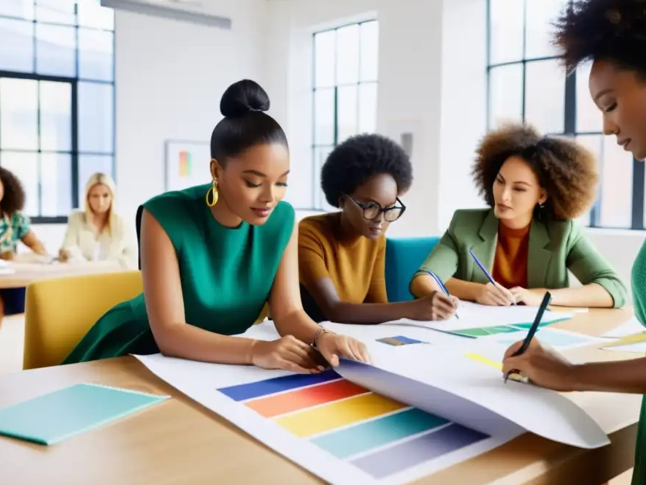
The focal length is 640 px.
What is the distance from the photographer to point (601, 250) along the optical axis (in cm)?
527

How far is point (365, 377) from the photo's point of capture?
3.62ft

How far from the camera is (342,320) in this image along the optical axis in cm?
183

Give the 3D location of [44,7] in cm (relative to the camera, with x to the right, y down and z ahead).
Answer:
(-306, -258, 714)

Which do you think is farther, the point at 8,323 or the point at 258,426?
the point at 8,323

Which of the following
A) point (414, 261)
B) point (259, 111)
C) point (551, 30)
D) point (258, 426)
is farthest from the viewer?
point (414, 261)

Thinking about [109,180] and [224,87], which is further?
[224,87]

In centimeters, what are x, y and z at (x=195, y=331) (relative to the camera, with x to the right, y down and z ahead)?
(-27, 19, 137)

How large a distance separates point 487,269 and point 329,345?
53.1 inches

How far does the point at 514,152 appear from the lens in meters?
2.51

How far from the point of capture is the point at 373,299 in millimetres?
2352

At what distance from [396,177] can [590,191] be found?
739 millimetres

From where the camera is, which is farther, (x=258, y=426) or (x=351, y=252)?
(x=351, y=252)

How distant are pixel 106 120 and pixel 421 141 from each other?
3753mm

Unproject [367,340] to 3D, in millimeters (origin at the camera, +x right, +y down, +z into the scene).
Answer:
(103, 227, 1486)

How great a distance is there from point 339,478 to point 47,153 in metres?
7.37

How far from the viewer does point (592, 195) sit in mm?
2434

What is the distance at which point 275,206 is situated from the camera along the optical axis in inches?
65.7

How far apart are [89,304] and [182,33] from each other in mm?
6831

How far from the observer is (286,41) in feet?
27.2

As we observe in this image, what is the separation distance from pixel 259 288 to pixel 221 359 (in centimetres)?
40

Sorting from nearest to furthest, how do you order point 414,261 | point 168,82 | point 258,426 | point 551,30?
point 258,426 → point 551,30 → point 414,261 → point 168,82

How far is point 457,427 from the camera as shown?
946 mm
